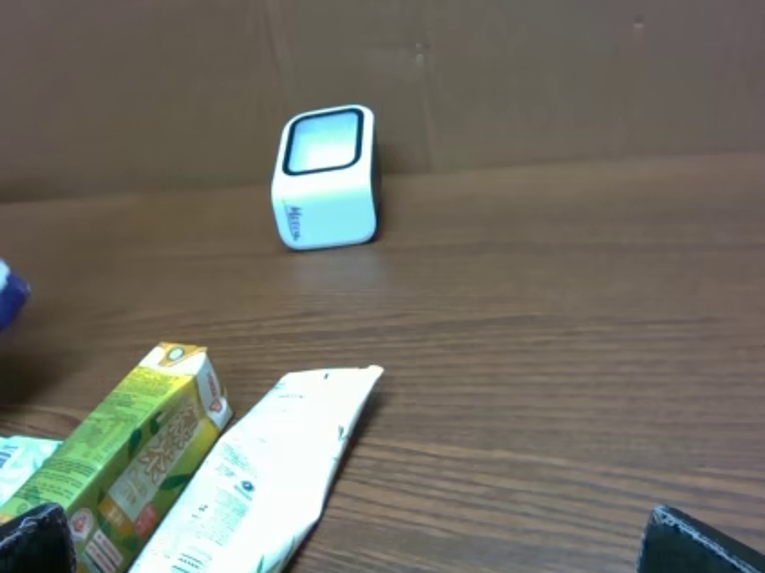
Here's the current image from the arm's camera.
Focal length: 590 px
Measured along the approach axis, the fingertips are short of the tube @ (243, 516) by 0.137 m.
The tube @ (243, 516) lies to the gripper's left.
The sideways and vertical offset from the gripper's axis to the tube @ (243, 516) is 0.052 m left and 0.123 m down.
